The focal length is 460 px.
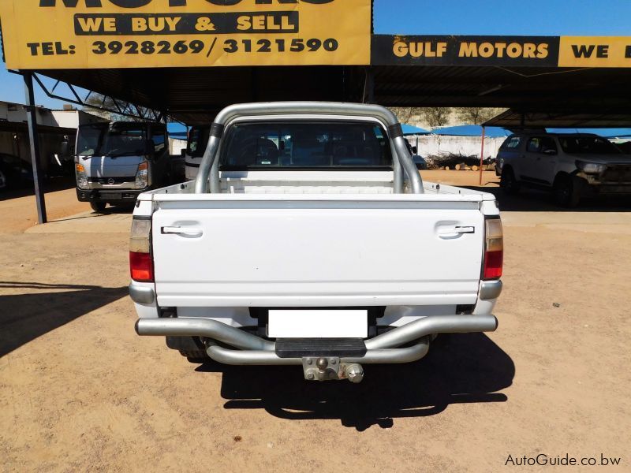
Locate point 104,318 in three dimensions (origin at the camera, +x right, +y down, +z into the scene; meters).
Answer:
(-1.99, 0.77, 4.33)

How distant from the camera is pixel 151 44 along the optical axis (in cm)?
845

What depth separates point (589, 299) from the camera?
4.85 m

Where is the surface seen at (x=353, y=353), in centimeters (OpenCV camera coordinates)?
(20, 60, 235)

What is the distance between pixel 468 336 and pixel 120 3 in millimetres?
8296

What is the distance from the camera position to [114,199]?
1052 cm

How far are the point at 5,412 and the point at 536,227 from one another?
353 inches

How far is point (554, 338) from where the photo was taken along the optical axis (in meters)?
3.88

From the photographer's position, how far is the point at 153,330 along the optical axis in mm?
2305

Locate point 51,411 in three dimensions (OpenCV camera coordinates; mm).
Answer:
(-1606, 1068, 2795)

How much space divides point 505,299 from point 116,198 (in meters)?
8.81

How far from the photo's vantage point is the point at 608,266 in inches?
245

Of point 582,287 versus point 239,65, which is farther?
point 239,65

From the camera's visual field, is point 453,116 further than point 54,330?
Yes

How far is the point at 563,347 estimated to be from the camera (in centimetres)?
371

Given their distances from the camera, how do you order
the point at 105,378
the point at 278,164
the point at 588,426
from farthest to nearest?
the point at 278,164 → the point at 105,378 → the point at 588,426

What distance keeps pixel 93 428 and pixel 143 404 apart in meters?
0.32

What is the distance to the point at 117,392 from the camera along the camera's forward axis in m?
3.02

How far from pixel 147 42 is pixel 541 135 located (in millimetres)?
10180

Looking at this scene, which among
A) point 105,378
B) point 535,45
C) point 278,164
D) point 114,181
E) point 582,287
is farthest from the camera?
point 114,181

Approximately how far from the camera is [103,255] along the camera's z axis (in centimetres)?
685

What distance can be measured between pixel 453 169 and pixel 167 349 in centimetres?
2719

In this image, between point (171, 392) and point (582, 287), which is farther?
point (582, 287)
